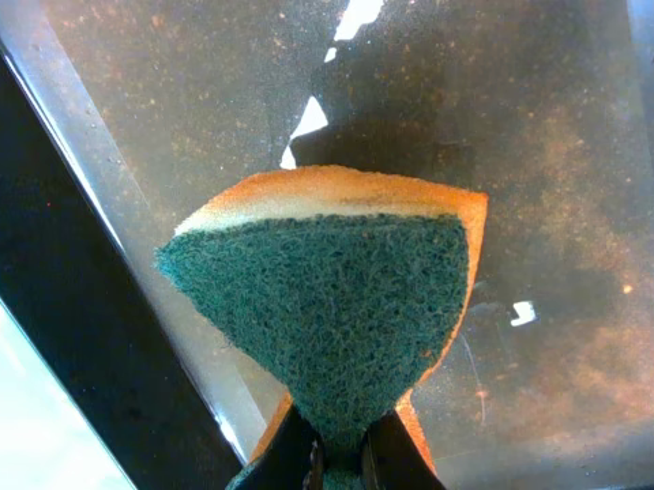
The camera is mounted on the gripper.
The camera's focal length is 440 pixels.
What's the camera depth reading for the spot at pixel (399, 319)?

From where the picture was taken, the spot at pixel (399, 319) is about 0.074 m away.

Need depth of the spot at pixel (376, 91) from the camera.

In camera coordinates, the spot at pixel (376, 91) has a depth of 0.122 m.

i need the depth for the spot at pixel (497, 90)

From the viewpoint of this photo, the spot at pixel (497, 90) is 0.118 m away.

How far does the spot at pixel (645, 138) sit from the spot at pixel (583, 45)?

Straight-line distance, the spot at pixel (583, 45) to the spot at pixel (645, 138): 0.031 m.

Based on this photo, what's the distance between the spot at pixel (275, 166) and the spot at pixel (376, 91)?

Measured point to point, the spot at pixel (275, 166) and the spot at pixel (376, 91) are 0.036 m apart.

Find the depth of the spot at pixel (600, 232).

The camera depth at the spot at pixel (600, 232) is 0.129 m.

What's the z-distance of the spot at pixel (275, 166) from the camera?

In camera coordinates, the spot at pixel (275, 166) has a depth of 0.132 m.

